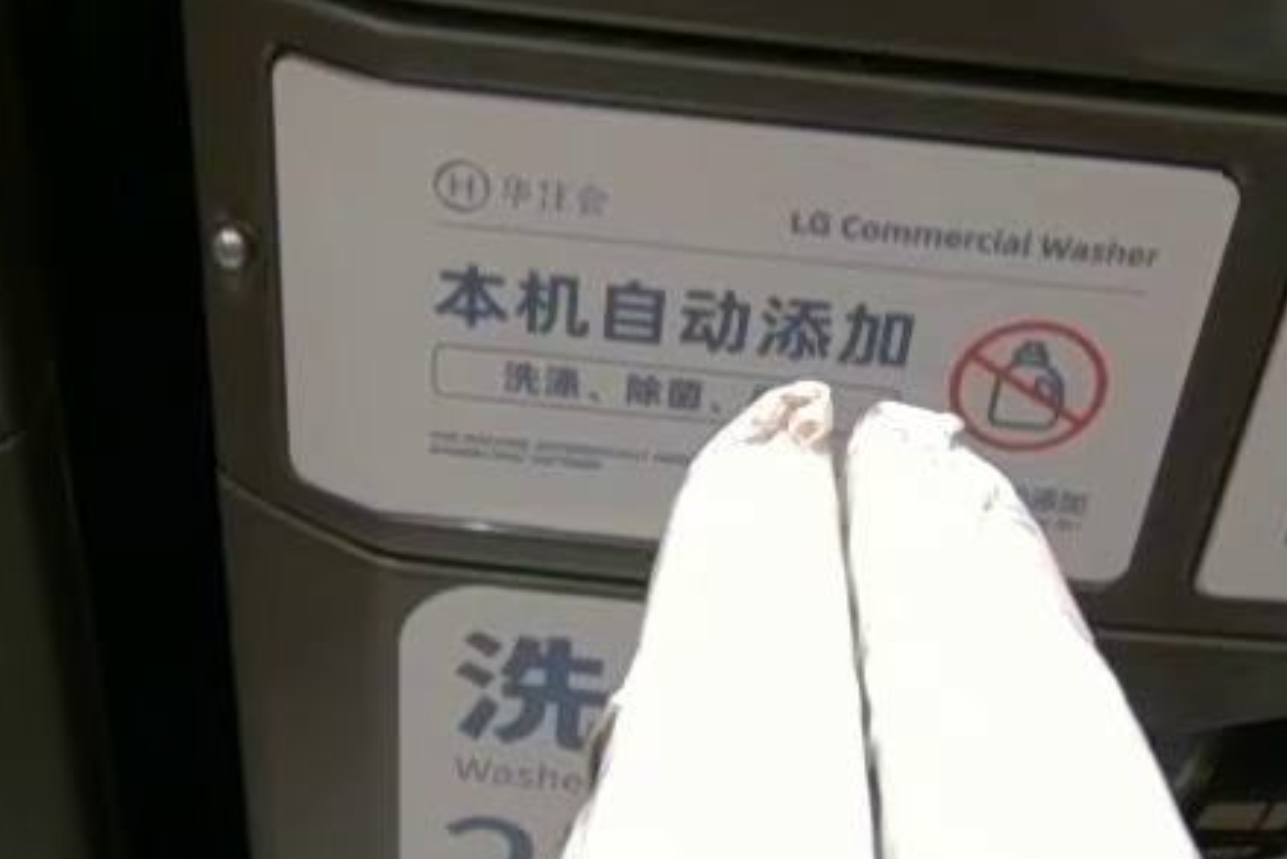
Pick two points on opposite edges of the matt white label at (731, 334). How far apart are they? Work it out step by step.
True span ≈ 19.1 cm
Edges: (281, 280), (1180, 389)
Apparent span = sqrt((1180 - 281)^2 + (389 - 280)^2) = 906 px
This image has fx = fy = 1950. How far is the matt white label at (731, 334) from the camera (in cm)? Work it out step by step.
Distance = focal length * true span / apparent span = 1950 * 19.1 / 906 = 41.1 cm
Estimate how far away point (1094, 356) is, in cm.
40.5
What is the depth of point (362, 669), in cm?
47.7
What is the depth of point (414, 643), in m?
0.466
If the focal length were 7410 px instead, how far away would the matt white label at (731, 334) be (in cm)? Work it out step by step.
Distance = focal length * true span / apparent span = 7410 * 19.1 / 906 = 156.2 cm
